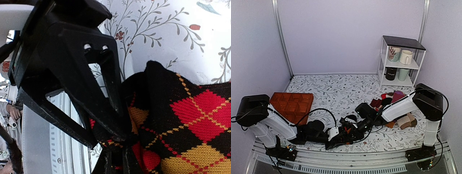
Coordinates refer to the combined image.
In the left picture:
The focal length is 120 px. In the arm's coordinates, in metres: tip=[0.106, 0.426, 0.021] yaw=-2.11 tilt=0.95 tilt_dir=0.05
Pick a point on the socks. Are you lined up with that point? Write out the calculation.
Socks: at (202, 116)
Where the gripper would land, going straight down: (117, 149)
Error right in the image ~ 0.067 m
Error up in the image ~ 0.021 m
Image right, in the arm's axes = (cos(yaw), sin(yaw)) = (cos(-2.11), sin(-2.11)) = (-0.513, -0.858)
Image up, in the arm's axes = (-sin(yaw), cos(yaw)) = (0.858, -0.513)
Move = error right * image right + error up * image up = 0.067 * (-0.513, -0.858) + 0.021 * (0.858, -0.513) = (-0.016, -0.068) m
Goal = tip + move = (0.106, 0.426) + (-0.016, -0.068) = (0.090, 0.358) m
Length of the move = sqrt((-0.016)**2 + (-0.068)**2) = 0.070 m
Lined up (within 0.02 m)? 0.070 >= 0.02, so no
